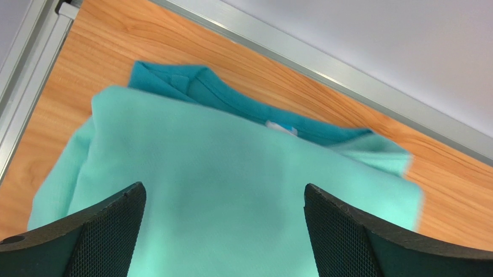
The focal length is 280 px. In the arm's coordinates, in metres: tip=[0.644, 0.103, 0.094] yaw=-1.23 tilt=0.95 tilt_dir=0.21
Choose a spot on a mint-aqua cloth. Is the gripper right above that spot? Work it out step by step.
Mint-aqua cloth: pixel (188, 83)
Where the gripper would land: (214, 186)
Gap right in the image ≈ -0.017 m
Gap up in the image ≈ 0.077 m
Image right, in the arm's axes = (cos(yaw), sin(yaw)) = (cos(-1.23), sin(-1.23)) = (0.334, -0.942)
Image up, in the arm's axes = (-sin(yaw), cos(yaw)) = (0.942, 0.334)
Move = gap right * image right + gap up * image up = -0.017 * (0.334, -0.942) + 0.077 * (0.942, 0.334) = (0.067, 0.042) m
Target = tip + move = (0.644, 0.103) + (0.067, 0.042) = (0.711, 0.145) m
Length of the move = sqrt(0.067^2 + 0.042^2) = 0.079 m
Lined up (within 0.02 m)? 0.079 >= 0.02, so no
